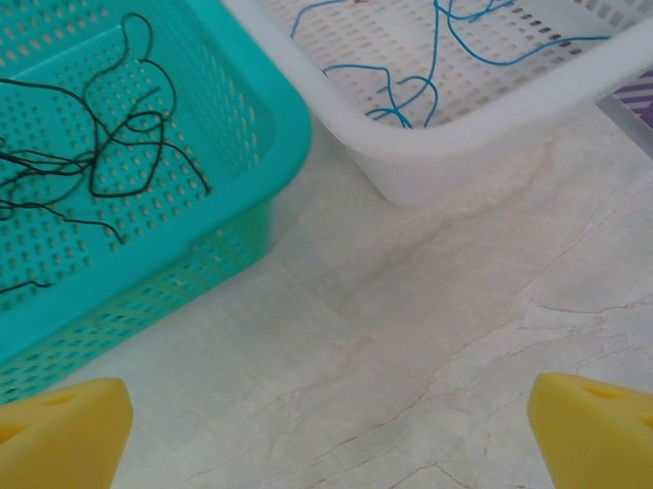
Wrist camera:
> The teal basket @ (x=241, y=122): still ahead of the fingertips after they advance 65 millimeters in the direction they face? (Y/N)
Y
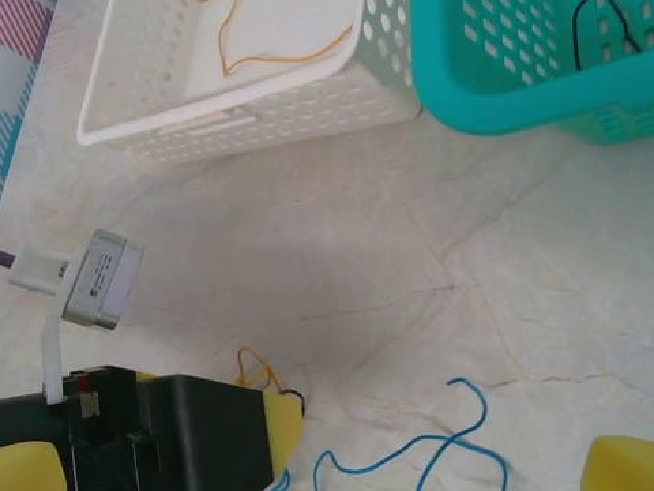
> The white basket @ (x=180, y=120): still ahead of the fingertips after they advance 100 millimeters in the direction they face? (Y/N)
Y
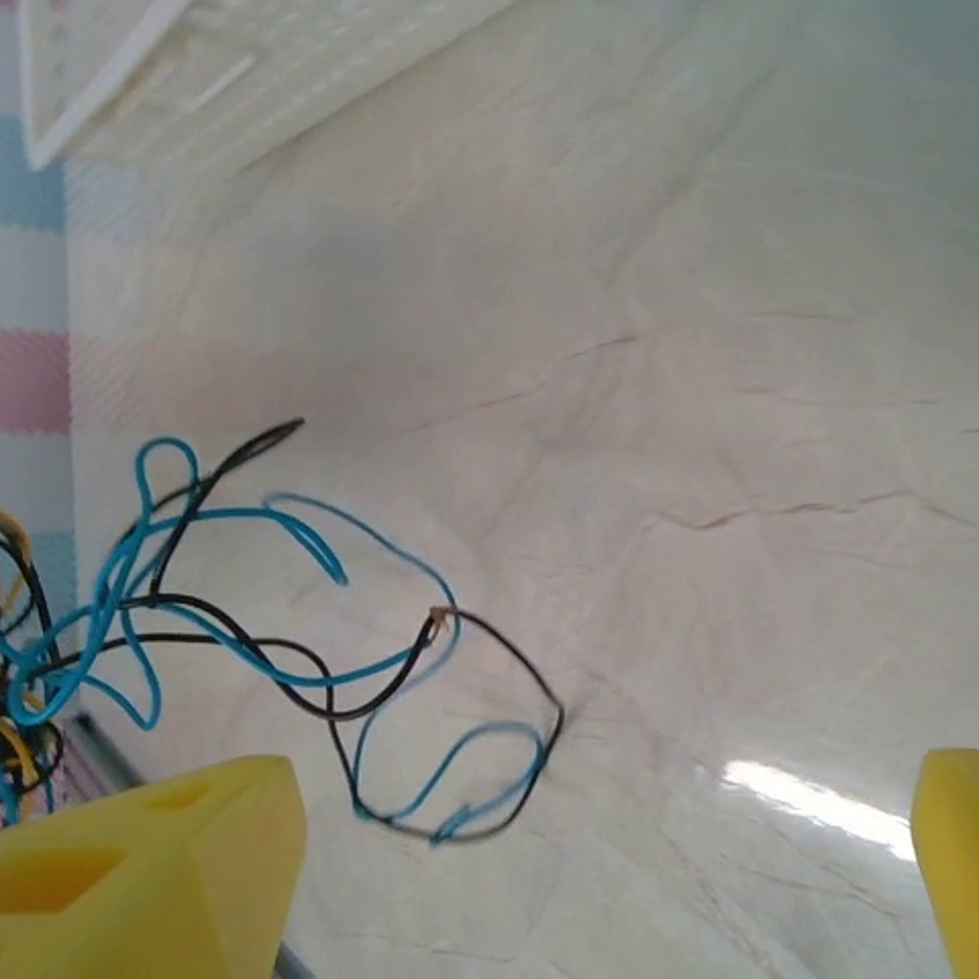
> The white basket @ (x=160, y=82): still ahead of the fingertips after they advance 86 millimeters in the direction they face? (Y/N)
Y
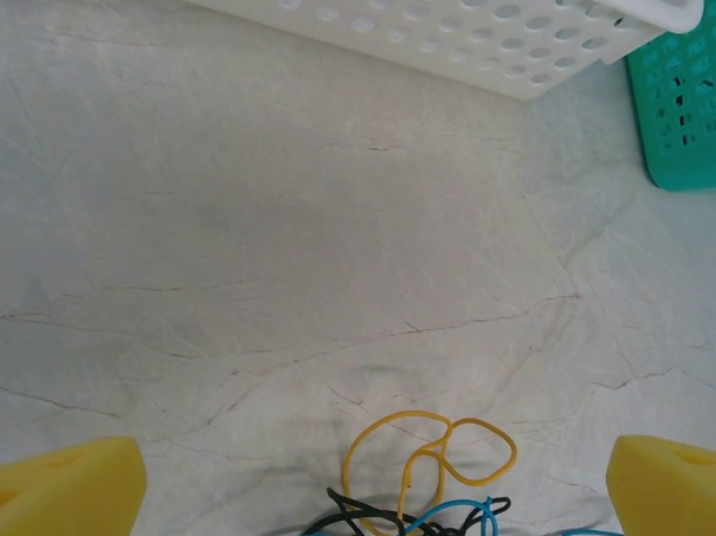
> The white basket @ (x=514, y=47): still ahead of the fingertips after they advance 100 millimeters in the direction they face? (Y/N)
Y
